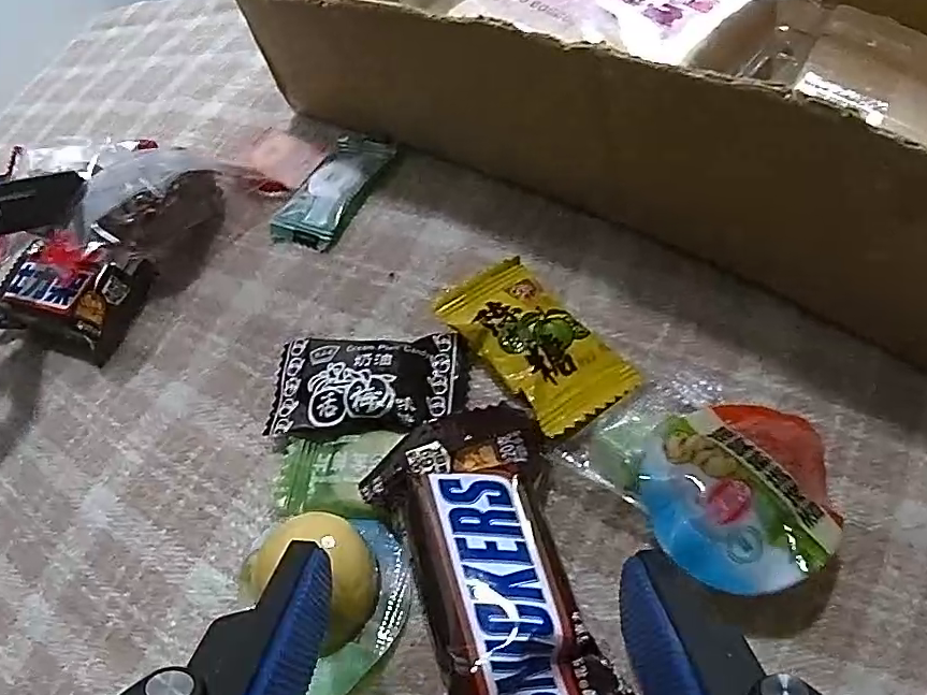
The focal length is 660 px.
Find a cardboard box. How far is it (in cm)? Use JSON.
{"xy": [922, 248], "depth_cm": 10.7}
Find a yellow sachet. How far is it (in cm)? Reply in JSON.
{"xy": [516, 327], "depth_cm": 15.6}
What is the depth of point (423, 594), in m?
0.122
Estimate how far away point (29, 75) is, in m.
0.393
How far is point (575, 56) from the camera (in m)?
0.125
